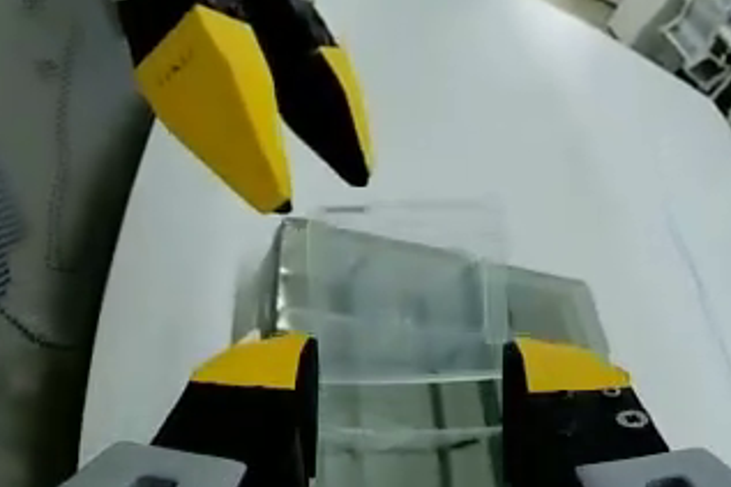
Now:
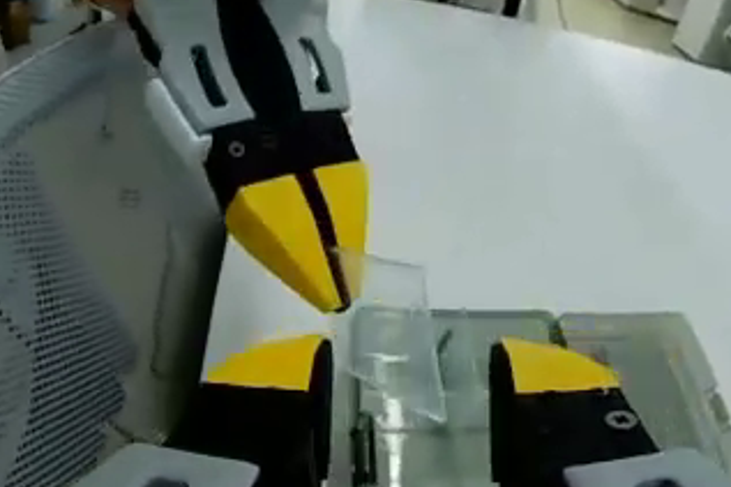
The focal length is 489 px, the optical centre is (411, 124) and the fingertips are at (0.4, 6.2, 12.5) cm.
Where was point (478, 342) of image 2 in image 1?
[401, 275]
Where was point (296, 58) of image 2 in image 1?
out of view
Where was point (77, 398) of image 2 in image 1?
out of view
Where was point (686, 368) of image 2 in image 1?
[584, 335]
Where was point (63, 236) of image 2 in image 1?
out of view
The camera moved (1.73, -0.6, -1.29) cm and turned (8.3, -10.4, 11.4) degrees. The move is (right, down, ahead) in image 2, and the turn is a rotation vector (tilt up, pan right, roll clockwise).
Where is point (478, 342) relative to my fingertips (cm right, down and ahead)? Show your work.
Same point in image 1: (401, 275)
Lens distortion: too large to triangulate
Depth ≈ 26.4 cm
Right of the camera ≈ 3.9 cm
Down from the camera ≈ 12.7 cm
Offset = (right, down, depth) − fingertips = (3.9, 12.7, 26.4) − (0.4, 6.2, 12.5) = (3.5, 6.5, 13.9) cm
Between the fingers? no
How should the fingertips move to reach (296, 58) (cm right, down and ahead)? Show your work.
Same point in image 1: out of view, so can't triangulate
Depth ≈ 18.0 cm
Right of the camera ≈ -4.4 cm
Down from the camera ≈ -2.5 cm
Offset = (right, down, depth) − fingertips = (-4.4, -2.5, 18.0) − (0.4, 6.2, 12.5) = (-4.8, -8.7, 5.5) cm
Between the fingers? no
